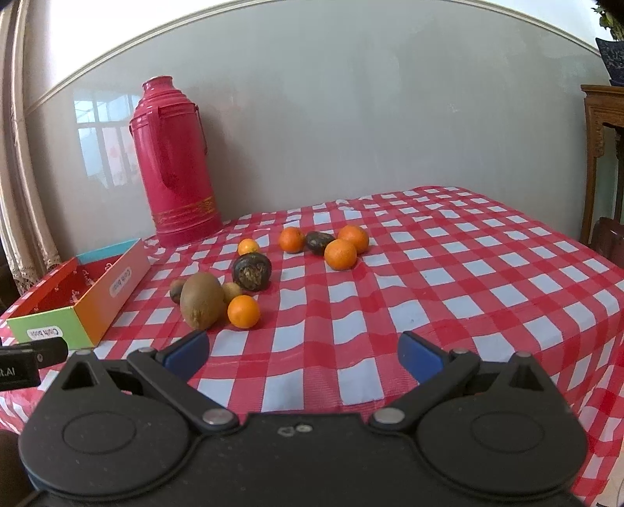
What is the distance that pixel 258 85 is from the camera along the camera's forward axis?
1.877 ft

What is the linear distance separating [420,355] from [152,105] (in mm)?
594

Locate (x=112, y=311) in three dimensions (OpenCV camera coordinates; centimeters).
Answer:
(-25.8, 6.3, 32.5)

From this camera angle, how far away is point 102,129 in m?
0.58

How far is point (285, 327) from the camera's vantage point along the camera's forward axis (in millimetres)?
269

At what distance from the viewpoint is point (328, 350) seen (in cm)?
22.7

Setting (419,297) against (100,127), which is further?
(100,127)

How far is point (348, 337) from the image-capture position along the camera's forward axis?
9.33 inches

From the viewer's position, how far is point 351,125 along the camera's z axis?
61.4 cm

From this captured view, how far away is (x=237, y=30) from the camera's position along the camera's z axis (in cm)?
51.0

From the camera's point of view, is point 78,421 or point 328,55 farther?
point 328,55

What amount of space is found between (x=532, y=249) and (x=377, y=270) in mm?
226

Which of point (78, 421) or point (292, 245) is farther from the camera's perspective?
point (292, 245)

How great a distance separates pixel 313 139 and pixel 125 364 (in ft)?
2.10

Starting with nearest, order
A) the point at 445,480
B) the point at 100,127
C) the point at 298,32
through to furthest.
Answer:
the point at 445,480 → the point at 298,32 → the point at 100,127

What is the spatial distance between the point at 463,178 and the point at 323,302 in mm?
602

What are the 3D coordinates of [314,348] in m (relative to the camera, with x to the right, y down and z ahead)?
(0.008, 0.067, 0.228)

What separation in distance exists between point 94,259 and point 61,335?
0.814 feet

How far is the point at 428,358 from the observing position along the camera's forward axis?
0.10 meters

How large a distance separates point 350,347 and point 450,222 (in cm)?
32.3

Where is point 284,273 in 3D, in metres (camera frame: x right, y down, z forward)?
(-0.026, 0.012, 0.371)

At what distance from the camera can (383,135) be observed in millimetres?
623

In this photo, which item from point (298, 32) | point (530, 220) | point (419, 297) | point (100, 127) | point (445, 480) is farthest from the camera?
point (100, 127)
